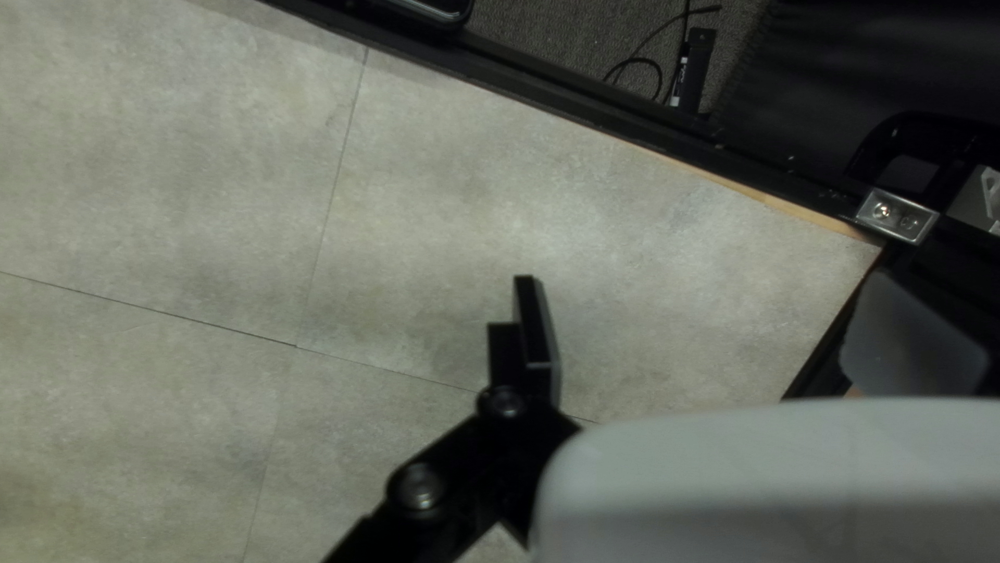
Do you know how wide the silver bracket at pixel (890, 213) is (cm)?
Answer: 2.1 cm
